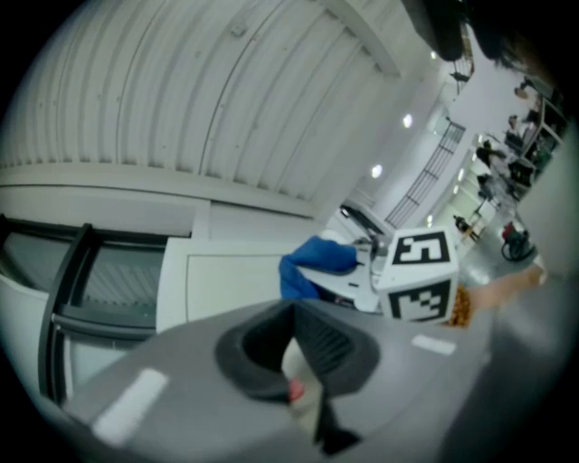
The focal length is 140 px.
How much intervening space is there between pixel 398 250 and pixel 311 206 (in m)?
1.53

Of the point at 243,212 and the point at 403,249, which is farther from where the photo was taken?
the point at 243,212

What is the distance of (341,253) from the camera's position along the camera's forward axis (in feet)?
0.54

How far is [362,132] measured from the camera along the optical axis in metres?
1.07

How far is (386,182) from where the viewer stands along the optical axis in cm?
559.4

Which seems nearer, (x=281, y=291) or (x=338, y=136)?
(x=281, y=291)

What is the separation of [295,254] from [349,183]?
4.735 ft

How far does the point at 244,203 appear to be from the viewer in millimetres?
1116

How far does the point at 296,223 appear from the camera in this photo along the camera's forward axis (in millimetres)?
1347

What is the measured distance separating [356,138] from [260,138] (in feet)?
3.09

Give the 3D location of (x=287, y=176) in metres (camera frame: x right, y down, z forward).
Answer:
(-0.029, -0.554, 1.327)

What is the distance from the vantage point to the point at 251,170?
3.766 ft

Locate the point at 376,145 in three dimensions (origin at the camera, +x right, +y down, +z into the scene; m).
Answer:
(0.891, -0.888, 1.127)

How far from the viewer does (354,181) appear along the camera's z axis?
136.7cm

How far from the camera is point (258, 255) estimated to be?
0.22 metres

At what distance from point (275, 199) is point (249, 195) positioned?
10.60 inches

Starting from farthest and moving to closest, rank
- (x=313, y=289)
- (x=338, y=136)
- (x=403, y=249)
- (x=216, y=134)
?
(x=338, y=136) > (x=216, y=134) > (x=313, y=289) > (x=403, y=249)

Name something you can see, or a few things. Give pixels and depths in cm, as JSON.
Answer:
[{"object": "pale door", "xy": [226, 286], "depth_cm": 15.4}, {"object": "cloth", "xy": [312, 261], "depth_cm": 18.0}]
